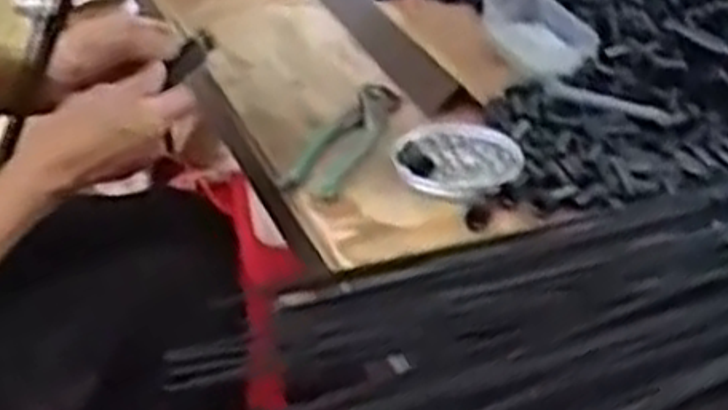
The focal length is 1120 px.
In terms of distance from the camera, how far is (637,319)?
58.3 centimetres

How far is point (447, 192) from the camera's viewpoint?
2.444 feet

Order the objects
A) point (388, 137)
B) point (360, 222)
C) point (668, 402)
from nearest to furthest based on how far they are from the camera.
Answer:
1. point (668, 402)
2. point (360, 222)
3. point (388, 137)

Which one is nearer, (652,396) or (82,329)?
(652,396)

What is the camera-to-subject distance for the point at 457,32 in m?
0.97

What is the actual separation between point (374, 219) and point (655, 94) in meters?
0.26

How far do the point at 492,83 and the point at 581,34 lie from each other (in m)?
0.10

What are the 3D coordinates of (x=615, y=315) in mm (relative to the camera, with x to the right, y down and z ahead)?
(133, 59, 586)

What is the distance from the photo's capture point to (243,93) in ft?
2.93

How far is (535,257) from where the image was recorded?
647mm

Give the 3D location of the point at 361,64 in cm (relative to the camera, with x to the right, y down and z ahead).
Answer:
(-0.2, -11.9, 94.4)

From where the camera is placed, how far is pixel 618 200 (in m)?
0.73

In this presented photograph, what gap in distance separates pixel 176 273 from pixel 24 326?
0.404 ft

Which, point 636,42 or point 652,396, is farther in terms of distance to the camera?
point 636,42

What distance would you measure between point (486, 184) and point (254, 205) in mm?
493

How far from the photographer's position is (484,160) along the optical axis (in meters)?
0.79

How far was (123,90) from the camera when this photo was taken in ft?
2.71

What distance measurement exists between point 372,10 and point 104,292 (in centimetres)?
35.2

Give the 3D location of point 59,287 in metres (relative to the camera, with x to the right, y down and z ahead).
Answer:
(-0.232, 0.063, 0.877)

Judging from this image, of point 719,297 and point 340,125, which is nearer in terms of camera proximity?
point 719,297

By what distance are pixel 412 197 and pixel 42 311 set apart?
0.993 feet

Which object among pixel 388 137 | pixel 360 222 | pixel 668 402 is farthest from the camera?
pixel 388 137

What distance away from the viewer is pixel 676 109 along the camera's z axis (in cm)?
81.7
